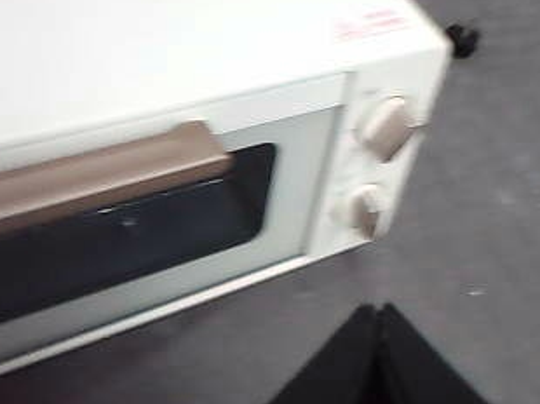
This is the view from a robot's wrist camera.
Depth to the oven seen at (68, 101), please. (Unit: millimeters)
Approx. 349 mm.
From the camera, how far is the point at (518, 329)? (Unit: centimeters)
Approx. 55 cm.
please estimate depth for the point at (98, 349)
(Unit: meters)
Approx. 0.50 m.
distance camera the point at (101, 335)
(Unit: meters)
Approx. 0.48 m.
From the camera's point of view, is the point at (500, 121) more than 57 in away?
No.
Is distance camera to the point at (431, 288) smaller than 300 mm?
No.
